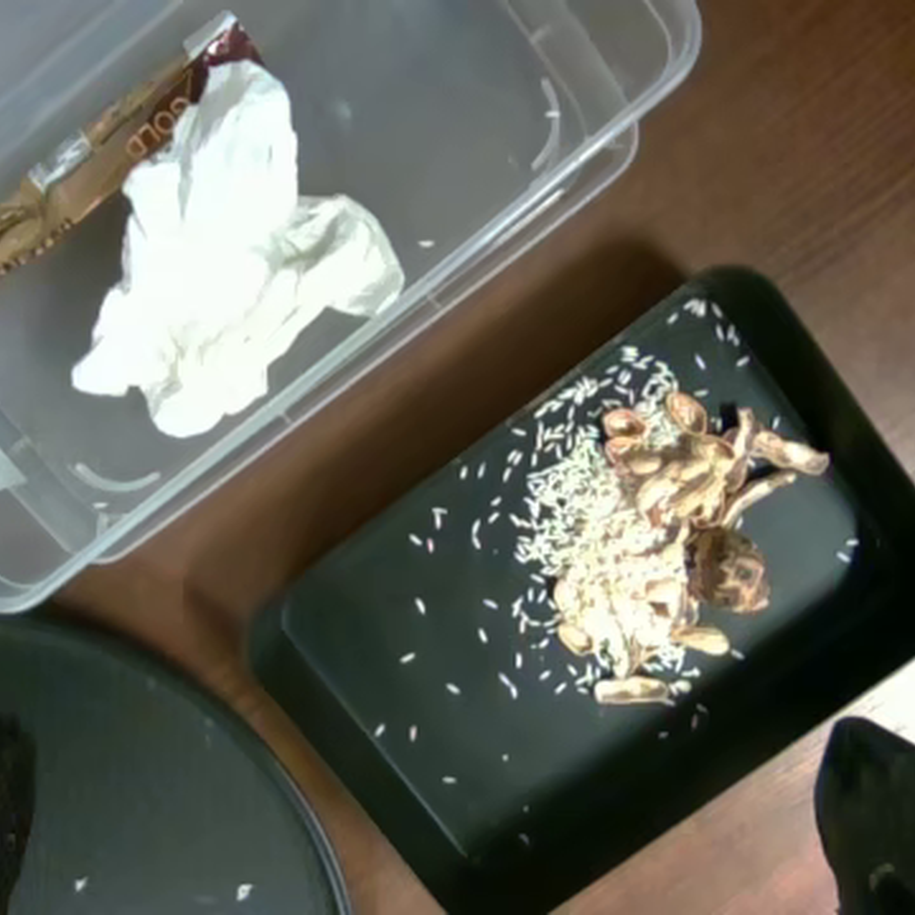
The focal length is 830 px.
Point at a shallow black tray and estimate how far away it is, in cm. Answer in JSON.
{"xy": [453, 687], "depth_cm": 38.9}
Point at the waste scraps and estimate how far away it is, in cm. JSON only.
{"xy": [669, 519], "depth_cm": 37.3}
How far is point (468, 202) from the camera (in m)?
0.369
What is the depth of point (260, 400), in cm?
37.7
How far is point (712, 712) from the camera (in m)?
0.384
